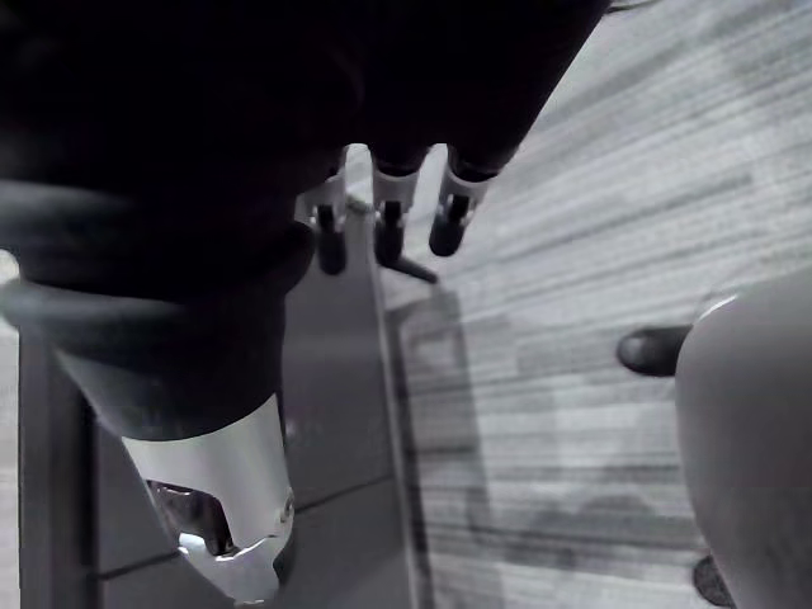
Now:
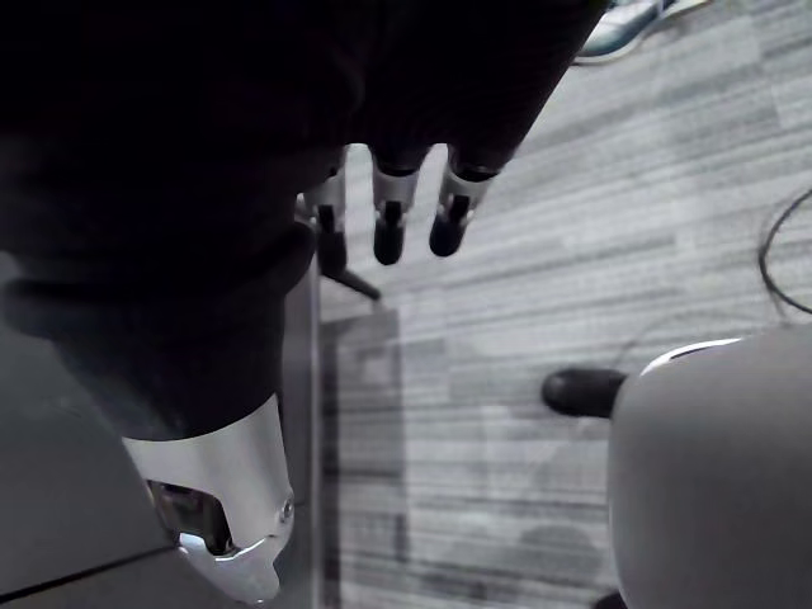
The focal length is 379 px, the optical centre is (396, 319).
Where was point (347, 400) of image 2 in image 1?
[416, 382]
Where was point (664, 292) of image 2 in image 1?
[745, 235]
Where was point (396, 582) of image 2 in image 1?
[482, 552]
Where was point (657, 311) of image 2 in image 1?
[740, 257]
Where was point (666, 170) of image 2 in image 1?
[734, 104]
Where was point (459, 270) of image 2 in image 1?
[517, 242]
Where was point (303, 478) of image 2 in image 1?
[387, 454]
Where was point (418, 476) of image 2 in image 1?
[493, 449]
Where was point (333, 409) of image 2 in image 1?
[405, 392]
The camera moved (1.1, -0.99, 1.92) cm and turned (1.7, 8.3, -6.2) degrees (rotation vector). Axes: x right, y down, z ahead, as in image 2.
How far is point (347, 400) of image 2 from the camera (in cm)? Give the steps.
In image 1: (416, 382)
Lens distortion: small
Without the rotation = (416, 382) rotated by (-1.7, -8.3, 6.2) degrees = (353, 393)
Disparity in y = 393 - 400 = -7 px, too small to triangulate
Estimated depth: about 72.1 cm
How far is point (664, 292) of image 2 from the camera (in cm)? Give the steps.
In image 1: (745, 235)
Lens distortion: small
Without the rotation = (745, 235) rotated by (-1.7, -8.3, 6.2) degrees = (659, 286)
Disparity in y = 286 - 292 = -6 px, too small to triangulate
Estimated depth: about 52.1 cm
